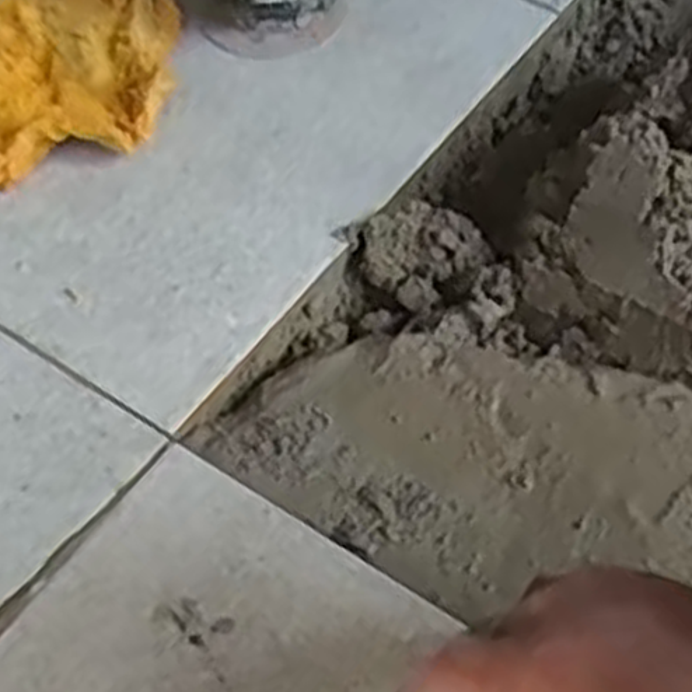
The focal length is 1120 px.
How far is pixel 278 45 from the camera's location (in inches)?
29.37

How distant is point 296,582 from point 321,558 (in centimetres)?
1.7

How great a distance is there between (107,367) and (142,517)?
0.10m

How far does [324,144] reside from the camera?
69.2 cm

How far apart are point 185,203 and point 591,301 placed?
0.800 feet

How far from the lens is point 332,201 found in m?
0.66

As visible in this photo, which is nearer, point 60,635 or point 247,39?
point 60,635

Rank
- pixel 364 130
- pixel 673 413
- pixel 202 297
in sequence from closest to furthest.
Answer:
1. pixel 673 413
2. pixel 202 297
3. pixel 364 130

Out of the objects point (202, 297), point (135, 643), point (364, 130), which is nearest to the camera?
point (135, 643)

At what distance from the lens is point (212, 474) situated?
1.825 ft

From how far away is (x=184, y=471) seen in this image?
0.56 metres

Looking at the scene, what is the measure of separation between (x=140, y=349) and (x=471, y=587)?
21.8 cm

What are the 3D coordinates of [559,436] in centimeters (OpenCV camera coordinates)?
(10.8, 4.6, 56.1)

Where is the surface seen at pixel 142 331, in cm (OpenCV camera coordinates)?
(-11.1, -0.8, 60.9)

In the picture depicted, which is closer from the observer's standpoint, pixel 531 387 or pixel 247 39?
pixel 531 387

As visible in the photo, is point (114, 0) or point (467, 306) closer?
point (467, 306)

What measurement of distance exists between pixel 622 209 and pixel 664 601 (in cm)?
26.3

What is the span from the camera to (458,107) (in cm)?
71.0

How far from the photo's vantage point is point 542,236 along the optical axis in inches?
24.44

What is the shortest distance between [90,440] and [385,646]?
0.610 ft

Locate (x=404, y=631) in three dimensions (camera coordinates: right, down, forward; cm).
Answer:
(2.6, 12.9, 50.2)

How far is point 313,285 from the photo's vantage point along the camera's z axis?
639 mm

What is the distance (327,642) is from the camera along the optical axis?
0.50 m
